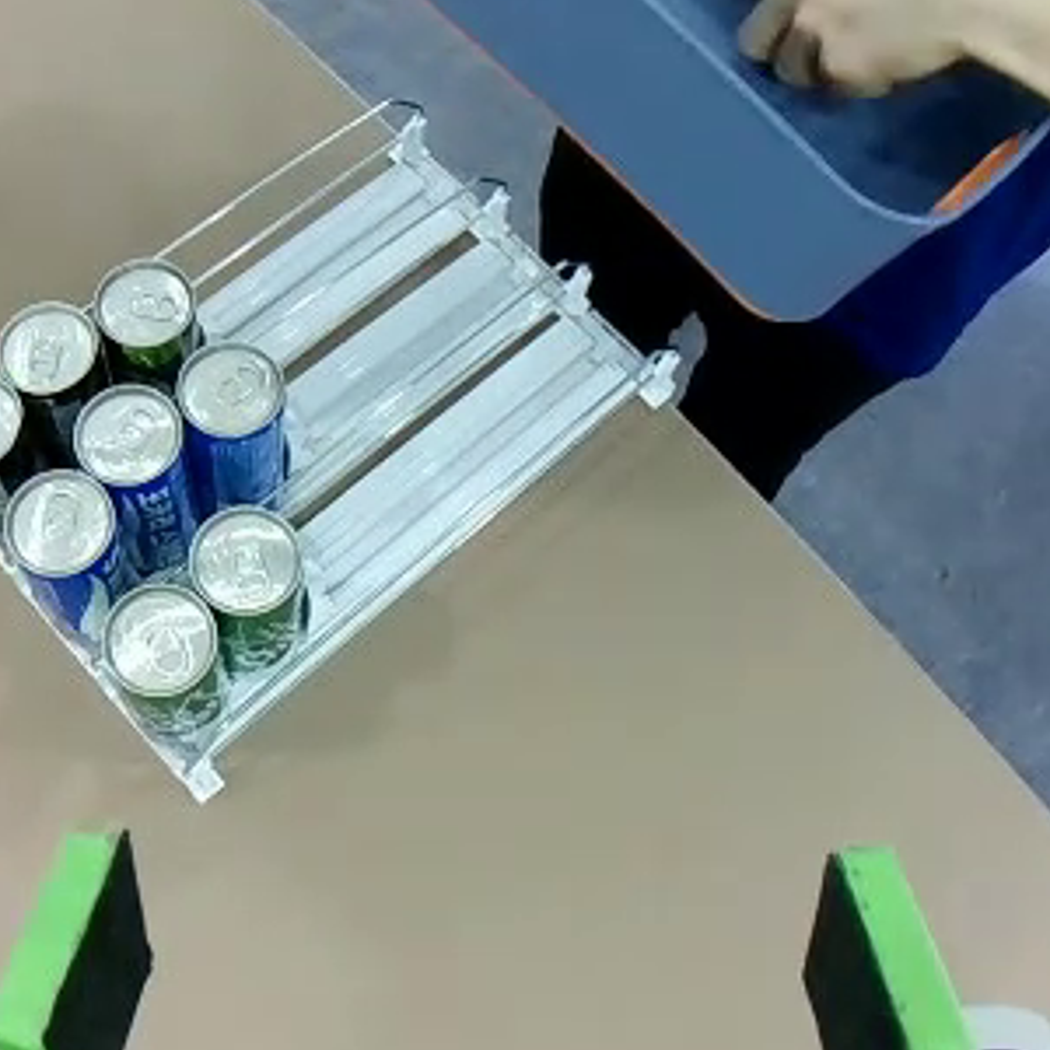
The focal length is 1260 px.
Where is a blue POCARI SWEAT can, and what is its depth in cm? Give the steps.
Location: (64, 558)
Endpoints: (19, 565), (116, 553)
Size in pixels = √((116 - 19)² + (565 - 553)²) = 98 px
True size ≈ 4.5 cm
Depth = focal length × true size / size in pixels = 1260 × 4.5 / 98 = 57.9 cm
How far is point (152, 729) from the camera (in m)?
0.643
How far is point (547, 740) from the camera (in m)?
0.692
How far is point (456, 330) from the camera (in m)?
0.767
